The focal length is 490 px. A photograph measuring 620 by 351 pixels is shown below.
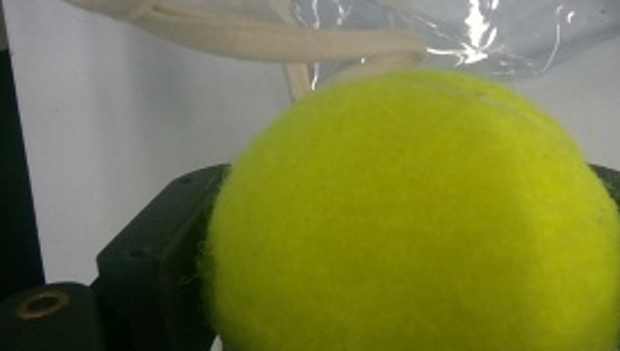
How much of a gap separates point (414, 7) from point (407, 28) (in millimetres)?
12

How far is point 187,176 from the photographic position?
104 millimetres

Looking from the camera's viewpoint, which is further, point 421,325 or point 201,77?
point 201,77

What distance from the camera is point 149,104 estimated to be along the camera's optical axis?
0.898 ft

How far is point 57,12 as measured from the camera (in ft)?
0.969

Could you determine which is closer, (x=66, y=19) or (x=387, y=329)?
(x=387, y=329)

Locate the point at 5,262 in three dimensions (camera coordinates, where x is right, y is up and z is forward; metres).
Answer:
(-0.235, -0.068, 0.404)

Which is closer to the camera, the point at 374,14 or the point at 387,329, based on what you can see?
the point at 387,329

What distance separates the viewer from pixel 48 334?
0.067 m

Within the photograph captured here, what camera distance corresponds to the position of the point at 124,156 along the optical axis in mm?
272

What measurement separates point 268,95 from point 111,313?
19.5 centimetres

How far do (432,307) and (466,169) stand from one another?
2.0 cm

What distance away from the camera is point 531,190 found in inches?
2.62

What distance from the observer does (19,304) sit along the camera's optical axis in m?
0.074

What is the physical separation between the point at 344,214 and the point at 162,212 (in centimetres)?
3.6

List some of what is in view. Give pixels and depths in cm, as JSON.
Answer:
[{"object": "yellow tennis ball", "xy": [418, 275], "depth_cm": 6.3}]

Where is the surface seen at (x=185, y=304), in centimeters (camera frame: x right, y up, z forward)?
(-2.0, -2.1, 7.9)

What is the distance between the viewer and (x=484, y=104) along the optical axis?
7.6 cm
